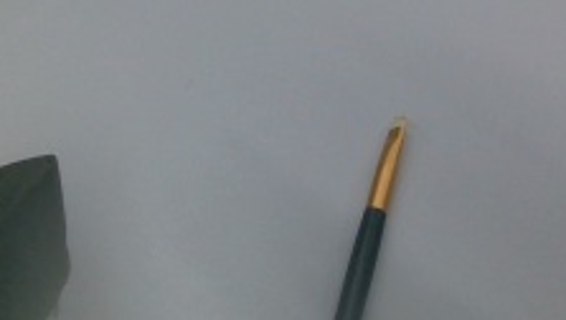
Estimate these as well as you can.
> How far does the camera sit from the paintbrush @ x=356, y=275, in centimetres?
approximately 17.1 centimetres
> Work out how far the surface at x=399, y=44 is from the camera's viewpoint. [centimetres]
approximately 22.9 centimetres
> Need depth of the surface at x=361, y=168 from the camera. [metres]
approximately 0.197 metres
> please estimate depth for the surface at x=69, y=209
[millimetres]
approximately 194 millimetres
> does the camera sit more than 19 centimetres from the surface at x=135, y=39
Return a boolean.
true
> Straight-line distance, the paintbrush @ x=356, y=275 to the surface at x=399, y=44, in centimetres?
approximately 10.5 centimetres
